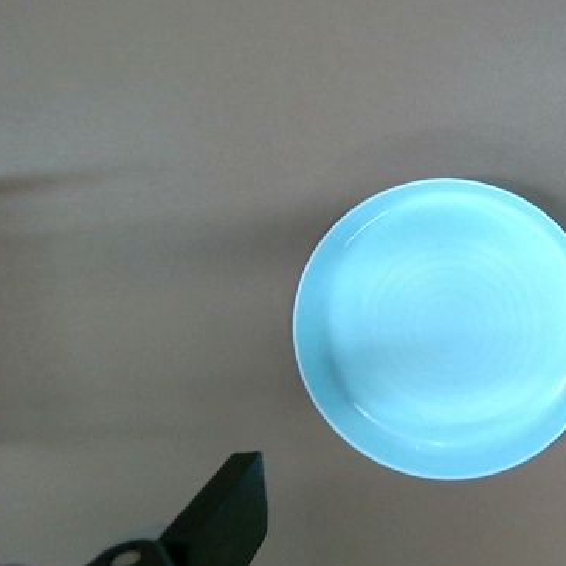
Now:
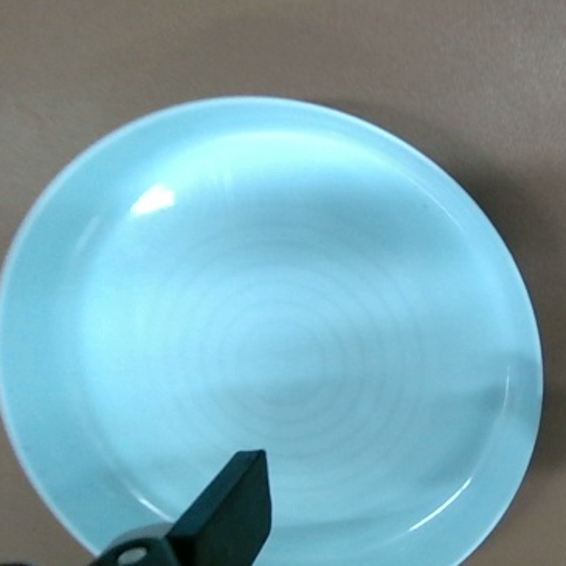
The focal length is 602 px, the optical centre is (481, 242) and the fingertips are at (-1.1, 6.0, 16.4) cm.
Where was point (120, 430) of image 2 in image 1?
[347, 366]
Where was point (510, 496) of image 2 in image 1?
out of view
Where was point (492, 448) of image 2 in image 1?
out of view
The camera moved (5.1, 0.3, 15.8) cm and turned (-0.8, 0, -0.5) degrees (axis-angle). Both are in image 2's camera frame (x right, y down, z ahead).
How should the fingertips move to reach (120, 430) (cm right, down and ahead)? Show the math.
Match in image 1: (347, 366)
Lens distortion: small
With the camera's turn undone = (347, 366) rotated by (0.8, 0, 0.5) degrees = (346, 356)
Parallax in x = 346 - 120 = 226 px
Pixels from centre = 346 - 481 = -135 px
Depth = (focal length · move right - pixels from centre · move ahead) / parallax = (602 · 5.1 - (-135) · 15.8) / 226 = (3070.2 - (-2133)) / 226 = 5203.2 / 226 = 23.0 cm
Right of the camera ≈ -14.0 cm
Down from the camera ≈ 7.3 cm
From the fingertips = (right, down, depth) - fingertips = (-14.0, 7.3, 23.0) - (-1.1, 6.0, 16.4) = (-12.9, 1.3, 6.6) cm
Between the fingers? no
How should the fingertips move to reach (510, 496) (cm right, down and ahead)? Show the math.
Match in image 1: out of view, so can't triangulate
Estimated depth ≈ 20.7 cm
Right of the camera = (x - centre x) · depth / focal length = (510 - 481) · 20.7 / 602 = 1.0 cm
Down from the camera = (y - centre y) · depth / focal length = (496 - 242) · 20.7 / 602 = 8.7 cm
From the fingertips = (right, down, depth) - fingertips = (1.0, 8.7, 20.7) - (-1.1, 6.0, 16.4) = (2.1, 2.7, 4.3) cm
Between the fingers? no
